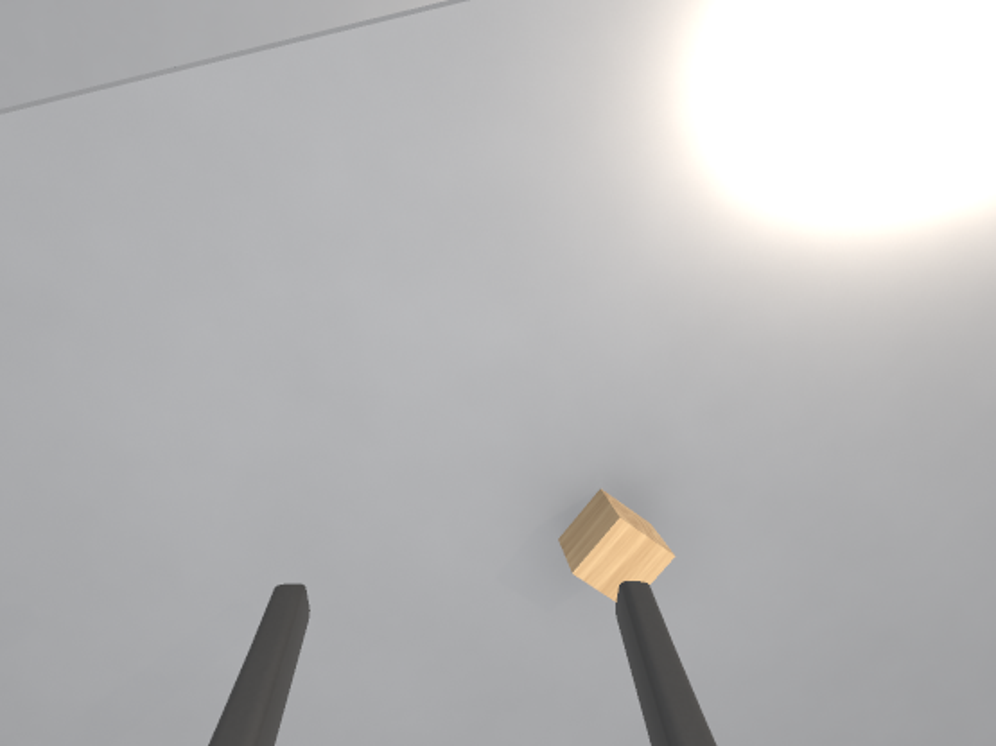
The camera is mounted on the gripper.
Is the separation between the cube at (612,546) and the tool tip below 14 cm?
yes
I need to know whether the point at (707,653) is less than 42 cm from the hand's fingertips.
yes
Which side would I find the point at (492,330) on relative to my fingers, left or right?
Right, judging by the image.
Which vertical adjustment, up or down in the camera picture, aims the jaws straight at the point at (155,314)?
Go up to aim at the point at (155,314).
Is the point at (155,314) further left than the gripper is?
yes
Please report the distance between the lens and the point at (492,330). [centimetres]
Roughly 22.0 cm from the viewpoint.
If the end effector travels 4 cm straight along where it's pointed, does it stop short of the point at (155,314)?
yes
